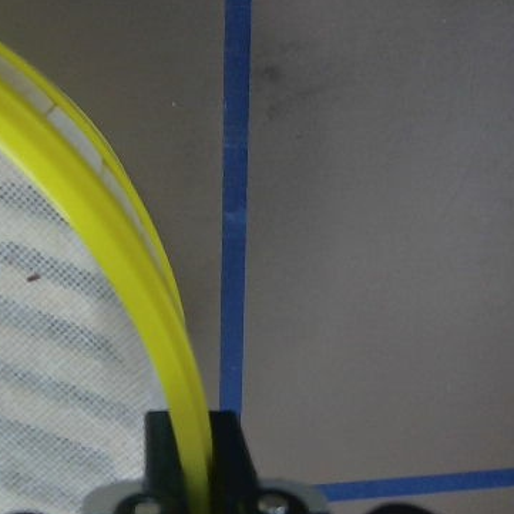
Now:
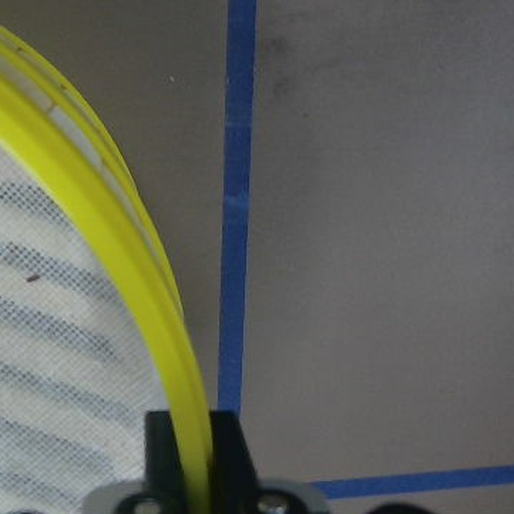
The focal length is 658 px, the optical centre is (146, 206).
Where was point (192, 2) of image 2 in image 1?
[192, 34]
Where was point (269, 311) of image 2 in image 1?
[267, 319]
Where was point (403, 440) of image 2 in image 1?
[397, 444]
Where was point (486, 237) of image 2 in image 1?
[470, 249]
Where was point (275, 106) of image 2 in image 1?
[269, 128]
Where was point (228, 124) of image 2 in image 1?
[226, 145]
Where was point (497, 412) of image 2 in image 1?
[486, 416]
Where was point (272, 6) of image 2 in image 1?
[265, 37]
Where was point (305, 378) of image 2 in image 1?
[302, 383]
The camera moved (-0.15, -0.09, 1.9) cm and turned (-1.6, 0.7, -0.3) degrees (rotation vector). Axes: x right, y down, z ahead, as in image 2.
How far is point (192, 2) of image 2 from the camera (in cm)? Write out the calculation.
In image 1: (192, 34)
Lens distortion: small
With the camera's turn undone = (192, 34) rotated by (1.6, -0.7, 0.3) degrees = (185, 15)
Parallax in y = 15 - 2 = 13 px
Pixels from centre = 15 - 206 = -191 px
Depth = (focal length * move down - pixels from centre * move ahead) / parallax = (658 * (-0.09) - (-191) * 1.9) / 13 = (-59.22 - (-362.9)) / 13 = 303.68 / 13 = 23.4 cm
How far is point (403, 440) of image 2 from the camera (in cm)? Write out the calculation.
In image 1: (397, 444)
Lens distortion: small
With the camera's turn undone = (397, 444) rotated by (1.6, -0.7, 0.3) degrees = (384, 424)
Parallax in x = 384 - 403 = -19 px
Pixels from centre = 384 - 146 = 238 px
Depth = (focal length * move right - pixels from centre * move ahead) / parallax = (658 * (-0.15) - 238 * 1.9) / (-19) = (-98.7 - 452.2) / (-19) = -550.9 / (-19) = 29.0 cm
